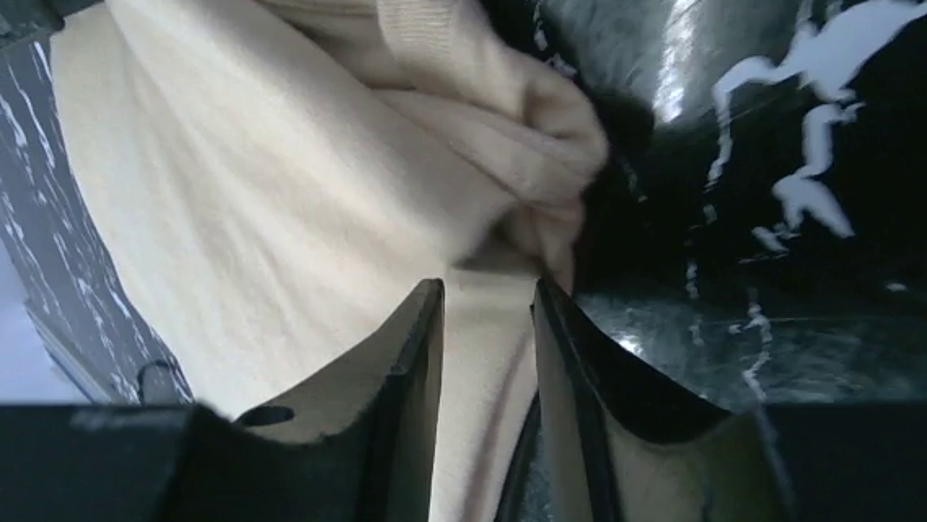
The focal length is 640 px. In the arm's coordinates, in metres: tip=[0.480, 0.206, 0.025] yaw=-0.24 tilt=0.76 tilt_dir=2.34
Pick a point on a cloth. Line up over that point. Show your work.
Cloth: pixel (305, 131)
Where the gripper would land: (487, 290)
Gap right in the image ≈ -0.045 m
Gap up in the image ≈ 0.032 m
Image right, in the arm's axes = (cos(yaw), sin(yaw)) = (cos(-0.24), sin(-0.24)) = (0.971, -0.238)
Image up, in the arm's axes = (-sin(yaw), cos(yaw)) = (0.238, 0.971)
Move = gap right × image right + gap up × image up = -0.045 × (0.971, -0.238) + 0.032 × (0.238, 0.971) = (-0.036, 0.042) m
New position = tip + move = (0.480, 0.206) + (-0.036, 0.042) = (0.444, 0.248) m
Length of the move = √((-0.036)² + 0.042²) = 0.055 m
Lined up already (within 0.02 m)? 0.055 ≥ 0.02, so no
